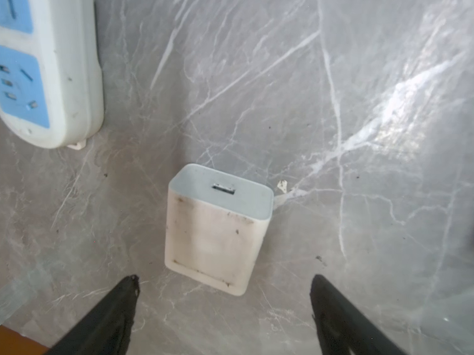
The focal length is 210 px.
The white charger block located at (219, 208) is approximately 0.050 meters in width.
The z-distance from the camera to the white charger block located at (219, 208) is 0.100 meters.
